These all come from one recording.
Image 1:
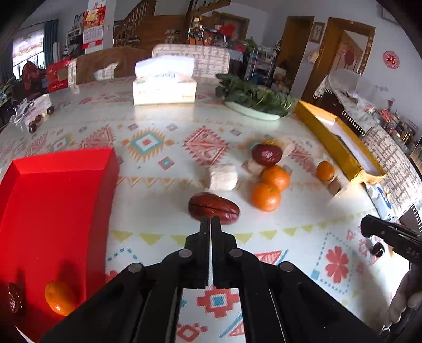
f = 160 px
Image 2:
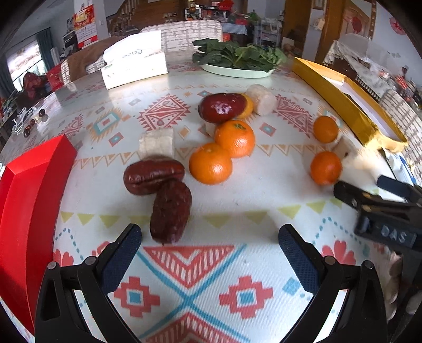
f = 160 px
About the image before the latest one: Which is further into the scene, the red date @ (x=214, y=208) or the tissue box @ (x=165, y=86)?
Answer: The tissue box is the farther one.
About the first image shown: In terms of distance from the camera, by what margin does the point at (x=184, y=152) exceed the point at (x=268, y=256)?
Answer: It's 8.1 cm farther away.
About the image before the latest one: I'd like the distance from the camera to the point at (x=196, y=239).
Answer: It's 9.0 cm away.
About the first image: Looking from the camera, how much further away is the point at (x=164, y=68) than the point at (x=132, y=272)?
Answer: Just about 23.0 cm.
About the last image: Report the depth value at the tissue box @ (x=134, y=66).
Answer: Roughly 24.3 cm.
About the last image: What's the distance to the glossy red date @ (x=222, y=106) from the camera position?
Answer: 13.3 cm, roughly.
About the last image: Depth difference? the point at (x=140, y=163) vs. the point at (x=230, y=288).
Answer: Around 2.1 cm deeper.
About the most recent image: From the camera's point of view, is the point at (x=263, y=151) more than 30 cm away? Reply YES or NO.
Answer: NO.
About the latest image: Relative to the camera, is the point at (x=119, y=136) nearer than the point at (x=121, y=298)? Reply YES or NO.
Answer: NO.
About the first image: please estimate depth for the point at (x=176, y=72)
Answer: It's about 30.4 cm away.
